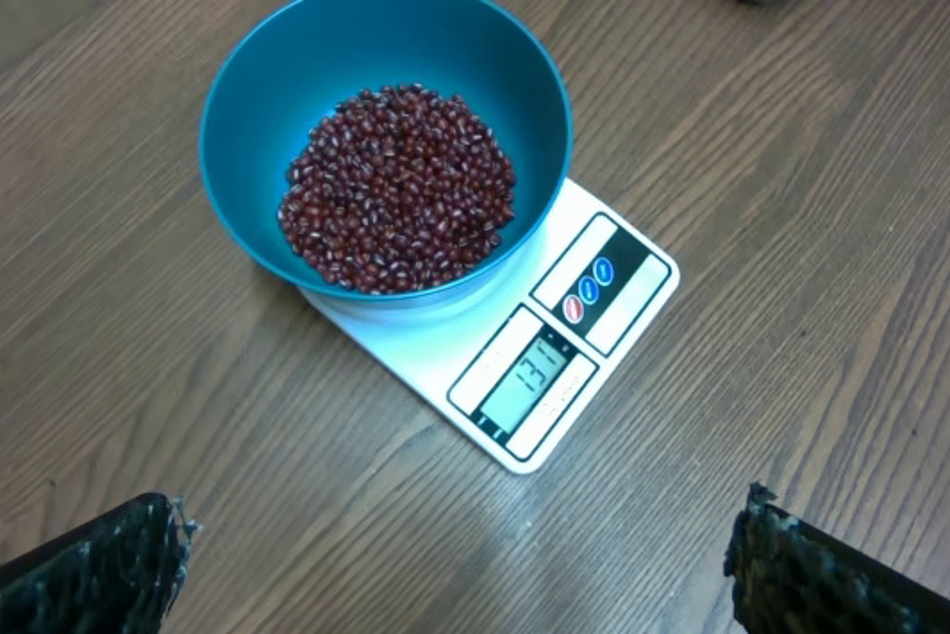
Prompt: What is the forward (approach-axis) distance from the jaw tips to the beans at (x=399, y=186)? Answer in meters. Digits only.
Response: 0.234

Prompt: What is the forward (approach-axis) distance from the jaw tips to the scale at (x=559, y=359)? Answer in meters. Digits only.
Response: 0.203

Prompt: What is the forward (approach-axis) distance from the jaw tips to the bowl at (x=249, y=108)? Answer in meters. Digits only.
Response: 0.232

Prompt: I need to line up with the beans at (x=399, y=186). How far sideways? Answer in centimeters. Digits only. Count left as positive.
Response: 3.4

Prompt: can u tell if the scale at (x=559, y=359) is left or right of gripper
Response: right

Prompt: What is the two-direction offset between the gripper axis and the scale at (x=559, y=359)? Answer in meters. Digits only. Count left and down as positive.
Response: [-0.052, 0.083]

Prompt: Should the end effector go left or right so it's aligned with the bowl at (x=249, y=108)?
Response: left

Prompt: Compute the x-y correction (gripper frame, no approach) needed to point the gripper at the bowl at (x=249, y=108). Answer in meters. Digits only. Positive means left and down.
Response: [0.106, -0.042]

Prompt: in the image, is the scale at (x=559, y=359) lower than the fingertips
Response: no

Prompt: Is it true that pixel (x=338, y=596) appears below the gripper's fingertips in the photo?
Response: yes

